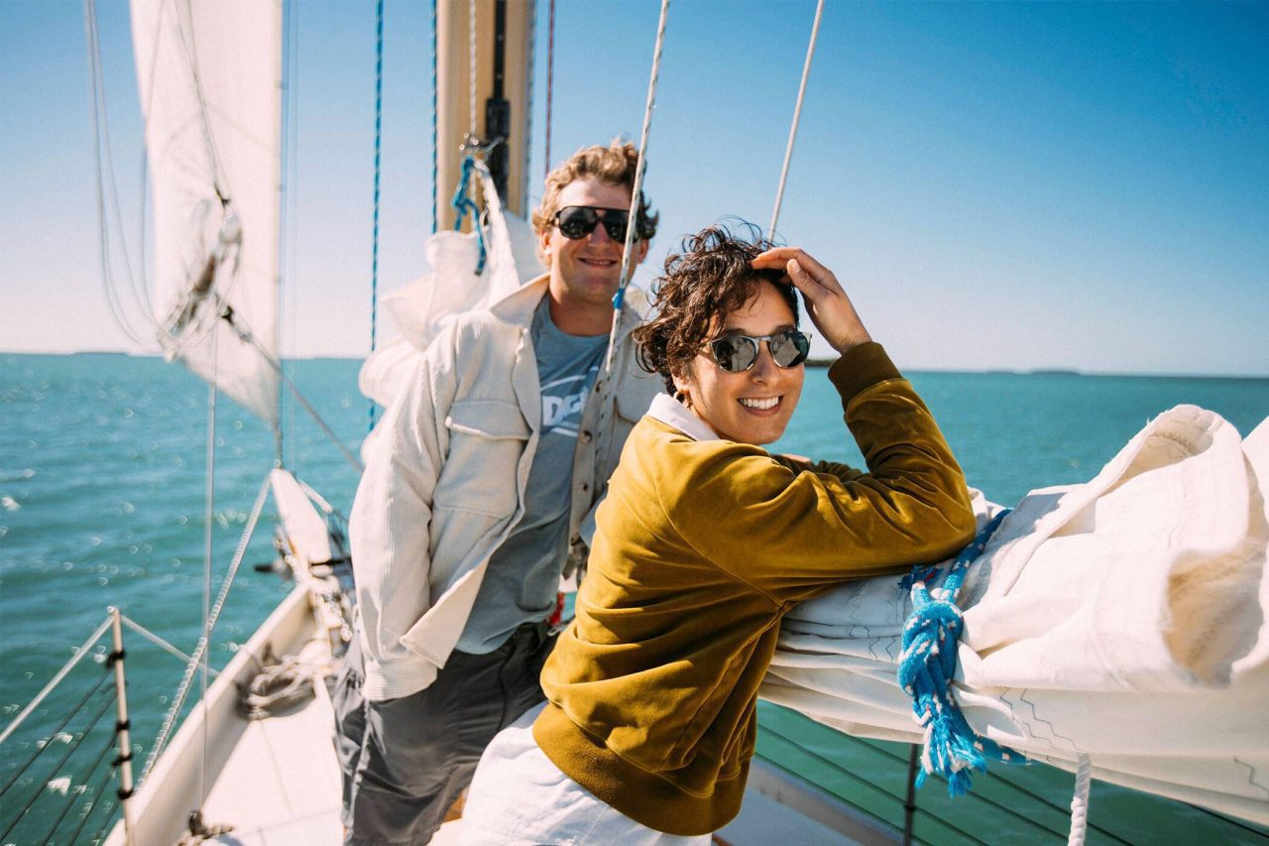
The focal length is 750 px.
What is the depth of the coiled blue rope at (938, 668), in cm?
95.5
